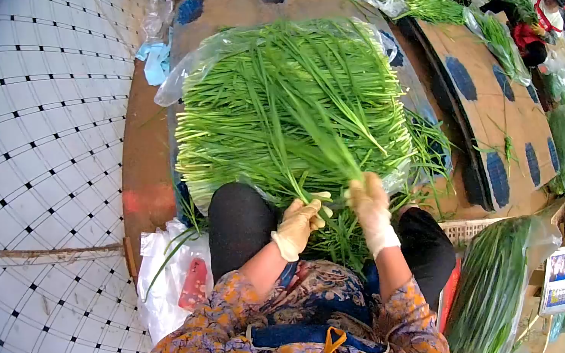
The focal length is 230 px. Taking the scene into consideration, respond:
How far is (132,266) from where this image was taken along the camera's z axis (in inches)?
30.18

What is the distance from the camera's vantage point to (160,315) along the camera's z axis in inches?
20.01

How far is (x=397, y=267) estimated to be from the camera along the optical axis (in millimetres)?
324

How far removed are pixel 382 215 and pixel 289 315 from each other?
24.2cm

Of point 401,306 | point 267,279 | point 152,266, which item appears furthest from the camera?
point 152,266

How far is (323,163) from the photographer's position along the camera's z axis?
1.592ft

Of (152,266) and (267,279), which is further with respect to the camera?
(152,266)

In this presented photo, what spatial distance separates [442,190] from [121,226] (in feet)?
4.421

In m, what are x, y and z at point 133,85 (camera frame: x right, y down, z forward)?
(-0.750, -0.454, 0.929)

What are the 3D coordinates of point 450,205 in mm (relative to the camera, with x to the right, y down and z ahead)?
(730, 125, 825)

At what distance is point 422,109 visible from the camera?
0.756 metres

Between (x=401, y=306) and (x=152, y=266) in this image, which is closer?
(x=401, y=306)

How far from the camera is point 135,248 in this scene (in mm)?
790

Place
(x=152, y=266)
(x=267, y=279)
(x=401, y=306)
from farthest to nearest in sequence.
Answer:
(x=152, y=266)
(x=267, y=279)
(x=401, y=306)

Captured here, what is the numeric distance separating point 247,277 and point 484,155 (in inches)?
36.71

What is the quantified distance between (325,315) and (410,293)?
163 millimetres

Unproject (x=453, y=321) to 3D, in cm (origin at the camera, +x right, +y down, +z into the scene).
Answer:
(47.8, 41.6, 43.7)

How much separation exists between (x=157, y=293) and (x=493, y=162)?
1.260 metres

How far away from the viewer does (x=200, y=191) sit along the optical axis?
0.518 m

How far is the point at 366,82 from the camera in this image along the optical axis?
1.690 feet

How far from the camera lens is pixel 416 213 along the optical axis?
0.634 metres

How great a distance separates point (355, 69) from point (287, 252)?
0.458 m

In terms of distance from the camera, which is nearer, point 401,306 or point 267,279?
point 401,306
